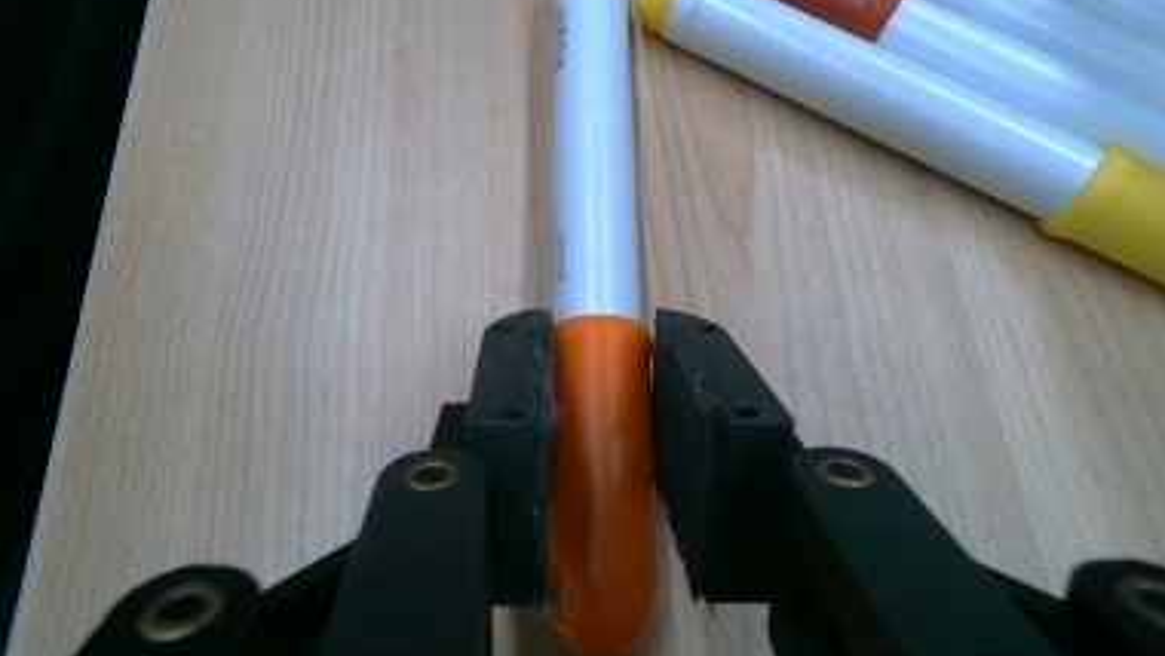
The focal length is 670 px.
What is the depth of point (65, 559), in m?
0.104
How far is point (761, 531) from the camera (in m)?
0.072
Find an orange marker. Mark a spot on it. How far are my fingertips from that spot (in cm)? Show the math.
Where the fingertips would meet: at (597, 358), depth ~ 11.2 cm
Orange marker: at (602, 455), depth ~ 8.4 cm
Forward = object depth - fingertip depth = 8.4 - 11.2 = -2.8 cm
Right of the fingertips ~ -0.2 cm
Down from the fingertips ~ 1.1 cm
Straight-line distance = sqrt(forward**2 + right**2 + down**2) = sqrt((-2.8)**2 + (-0.2)**2 + 1.1**2) = 3.0 cm
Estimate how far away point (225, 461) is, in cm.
11.0
